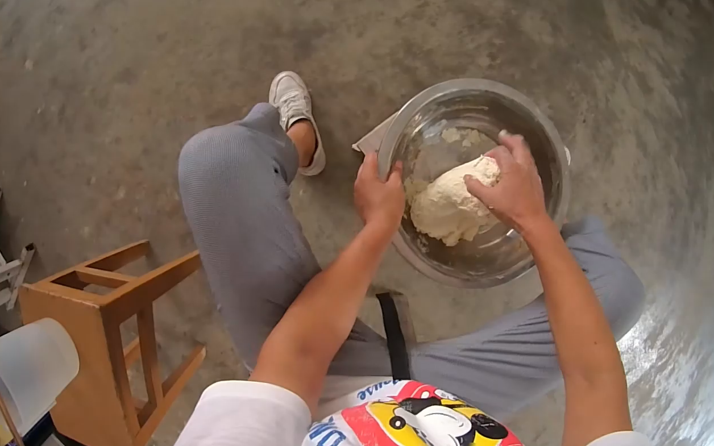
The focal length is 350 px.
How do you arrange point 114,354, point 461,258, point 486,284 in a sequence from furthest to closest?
1. point 461,258
2. point 486,284
3. point 114,354

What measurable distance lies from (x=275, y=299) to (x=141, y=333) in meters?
0.341

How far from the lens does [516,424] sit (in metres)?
0.880

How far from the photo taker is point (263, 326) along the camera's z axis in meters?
0.401

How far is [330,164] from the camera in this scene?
796 millimetres

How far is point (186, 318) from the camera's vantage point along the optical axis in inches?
33.03

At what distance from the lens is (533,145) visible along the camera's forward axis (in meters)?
0.553

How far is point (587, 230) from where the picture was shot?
0.539m

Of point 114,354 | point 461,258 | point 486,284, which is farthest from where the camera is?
point 461,258

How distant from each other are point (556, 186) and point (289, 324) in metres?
0.489

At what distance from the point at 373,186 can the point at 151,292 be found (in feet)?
1.375

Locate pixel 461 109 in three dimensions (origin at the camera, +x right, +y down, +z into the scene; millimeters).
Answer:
(178, -198, 559)

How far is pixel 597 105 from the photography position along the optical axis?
2.573 feet

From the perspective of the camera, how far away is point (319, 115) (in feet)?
2.568

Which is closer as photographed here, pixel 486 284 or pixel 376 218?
pixel 376 218

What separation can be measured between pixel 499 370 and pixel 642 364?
1.120 m

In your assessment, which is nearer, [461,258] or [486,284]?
[486,284]

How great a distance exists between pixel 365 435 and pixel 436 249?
43.1 centimetres

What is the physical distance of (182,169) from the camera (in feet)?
1.115

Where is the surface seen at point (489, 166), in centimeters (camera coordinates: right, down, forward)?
(18.1, -8.0, 45.1)

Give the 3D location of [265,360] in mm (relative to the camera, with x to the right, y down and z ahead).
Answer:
(-90, 133, 314)

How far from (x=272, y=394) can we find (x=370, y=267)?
220 mm
